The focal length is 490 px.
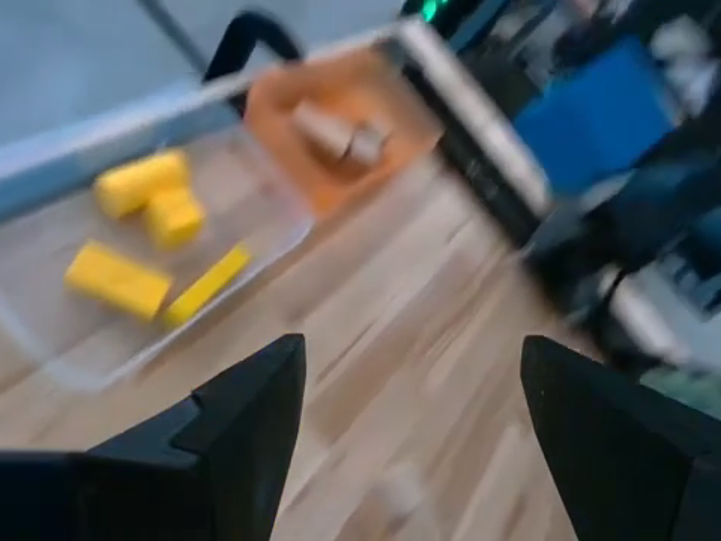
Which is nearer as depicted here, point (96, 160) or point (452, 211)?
point (96, 160)

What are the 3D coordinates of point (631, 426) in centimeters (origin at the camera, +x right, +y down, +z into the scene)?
(4.0, 2.3, 6.9)

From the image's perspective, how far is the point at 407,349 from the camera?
0.467 metres

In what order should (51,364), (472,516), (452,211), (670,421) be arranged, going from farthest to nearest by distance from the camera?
(452,211), (472,516), (51,364), (670,421)

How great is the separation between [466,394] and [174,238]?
30.8 centimetres

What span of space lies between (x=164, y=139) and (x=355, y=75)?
0.229 meters

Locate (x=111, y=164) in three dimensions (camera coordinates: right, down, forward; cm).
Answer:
(-18.8, -8.0, 37.5)

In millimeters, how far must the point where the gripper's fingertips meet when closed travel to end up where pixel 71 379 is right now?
286

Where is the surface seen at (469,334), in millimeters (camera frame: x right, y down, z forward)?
(118, 69, 520)

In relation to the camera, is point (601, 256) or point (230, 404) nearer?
point (230, 404)

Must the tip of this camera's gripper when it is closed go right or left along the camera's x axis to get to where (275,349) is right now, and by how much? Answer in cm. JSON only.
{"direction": "left", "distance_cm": 3.1}

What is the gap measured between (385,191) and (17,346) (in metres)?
0.362

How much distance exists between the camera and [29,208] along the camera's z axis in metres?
0.336

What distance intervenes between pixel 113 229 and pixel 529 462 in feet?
1.444

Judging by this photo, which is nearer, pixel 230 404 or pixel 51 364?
pixel 230 404

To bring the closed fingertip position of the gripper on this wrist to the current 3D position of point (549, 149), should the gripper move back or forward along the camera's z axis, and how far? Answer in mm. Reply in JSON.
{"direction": "forward", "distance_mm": 71}

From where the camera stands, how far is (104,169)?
37.0 centimetres

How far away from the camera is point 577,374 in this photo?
3.29 inches

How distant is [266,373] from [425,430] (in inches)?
15.20

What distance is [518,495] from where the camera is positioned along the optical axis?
465 millimetres

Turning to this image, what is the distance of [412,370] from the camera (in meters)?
0.460

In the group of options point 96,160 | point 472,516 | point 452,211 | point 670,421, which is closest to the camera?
point 670,421

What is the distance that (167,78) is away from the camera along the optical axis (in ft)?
5.013

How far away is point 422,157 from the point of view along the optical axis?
1.994ft

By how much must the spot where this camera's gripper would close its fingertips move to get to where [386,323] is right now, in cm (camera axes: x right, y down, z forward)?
(1.1, 3.1, 35.7)

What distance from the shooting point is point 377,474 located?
15.58 inches

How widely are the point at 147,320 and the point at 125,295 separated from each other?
0.087 feet
